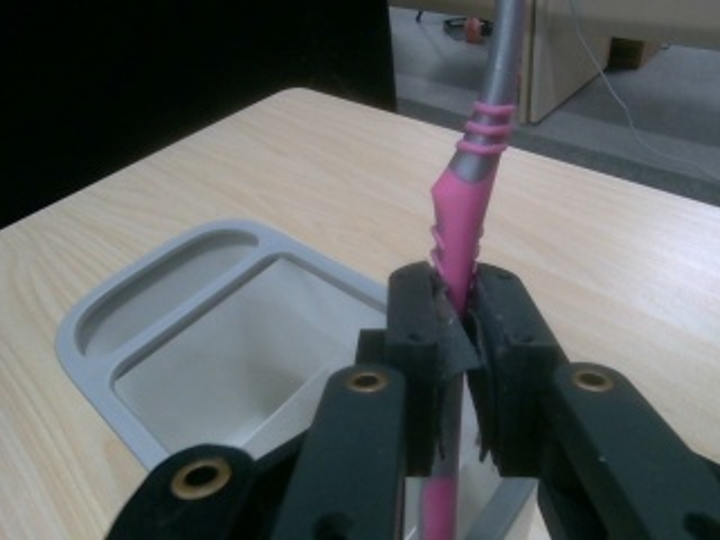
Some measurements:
deeper of pixel (673, 394) and the toothbrush at (464, 214): Pixel (673, 394).
pixel (604, 104) observed depth: 1.700 m.
estimated 3D distance, pixel (131, 334) to the toothbrush at (464, 214): 0.130 m.
pixel (172, 412) depth (from camera): 0.167 m.
distance to pixel (543, 304) minus distance to pixel (403, 284): 0.186 m.
pixel (543, 304)–pixel (403, 284) distance: 0.212 m.
pixel (165, 257) depth value: 0.186 m.
pixel (131, 334) depth from viewpoint: 0.172 m.
